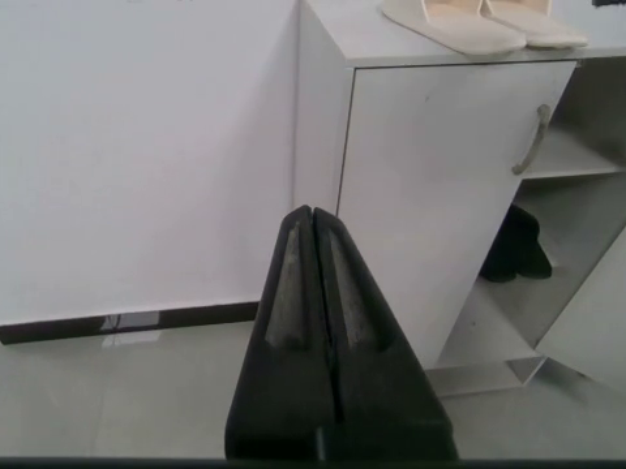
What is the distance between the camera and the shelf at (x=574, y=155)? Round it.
0.59 m
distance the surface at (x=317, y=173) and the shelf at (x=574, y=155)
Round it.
0.35 m
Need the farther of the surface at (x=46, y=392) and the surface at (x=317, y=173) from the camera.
The surface at (x=46, y=392)
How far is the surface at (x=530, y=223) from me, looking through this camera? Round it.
0.71 m
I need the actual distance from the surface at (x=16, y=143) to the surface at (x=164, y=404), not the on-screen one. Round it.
0.51 m
